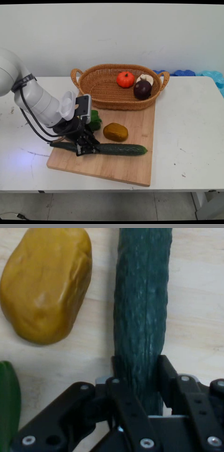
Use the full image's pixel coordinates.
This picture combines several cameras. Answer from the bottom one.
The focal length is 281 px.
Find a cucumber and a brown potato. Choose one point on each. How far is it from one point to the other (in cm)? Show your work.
Cucumber: pixel (141, 321), depth ≈ 19.0 cm
Brown potato: pixel (45, 284), depth ≈ 19.1 cm
Difference in the image plane ≈ 6.9 cm
Depth difference = 19.1 - 19.0 = 0.1 cm
Total distance = sqrt(difference in the image plane^2 + depth difference^2) = sqrt(6.9^2 + 0.1^2) = 6.9 cm
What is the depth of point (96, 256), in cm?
24.4
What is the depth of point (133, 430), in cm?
10.2
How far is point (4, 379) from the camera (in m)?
0.19
